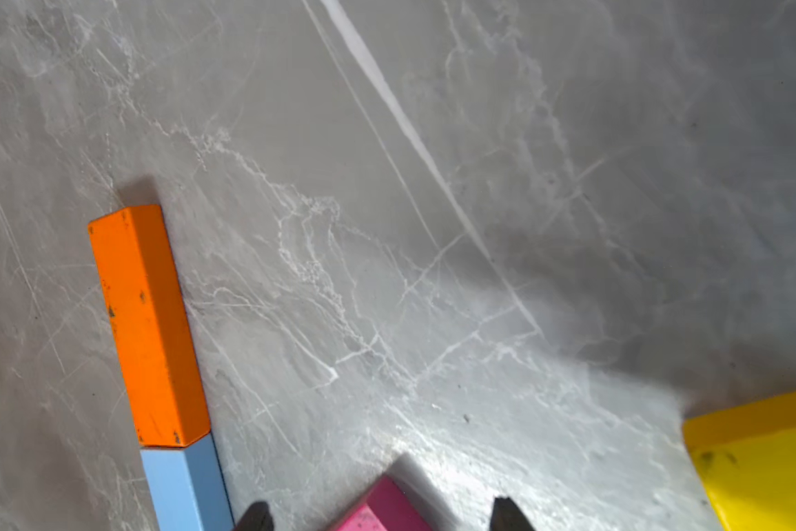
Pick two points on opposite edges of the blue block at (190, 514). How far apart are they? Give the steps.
True span ≈ 3.0 cm
Endpoints: (158, 522), (229, 505)
Span in pixels = √((229 − 158)² + (522 − 505)²) = 73 px
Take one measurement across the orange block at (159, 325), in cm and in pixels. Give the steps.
True span ≈ 3.1 cm
Endpoints: (114, 337), (187, 319)
Span in pixels = √((187 − 114)² + (337 − 319)²) = 75 px
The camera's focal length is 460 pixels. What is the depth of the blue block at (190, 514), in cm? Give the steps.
Distance from the camera = focal length × true span / span in pixels = 460 × 3.0 / 73 = 18.9 cm
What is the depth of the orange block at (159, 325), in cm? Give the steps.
Distance from the camera = focal length × true span / span in pixels = 460 × 3.1 / 75 = 19.0 cm
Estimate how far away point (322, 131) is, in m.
0.146
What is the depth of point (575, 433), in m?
0.124
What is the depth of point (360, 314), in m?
0.150
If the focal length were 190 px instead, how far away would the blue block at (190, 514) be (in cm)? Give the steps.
Distance from the camera = focal length × true span / span in pixels = 190 × 3.0 / 73 = 7.8 cm
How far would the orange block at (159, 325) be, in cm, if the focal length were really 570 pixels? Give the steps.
Distance from the camera = focal length × true span / span in pixels = 570 × 3.1 / 75 = 23.6 cm
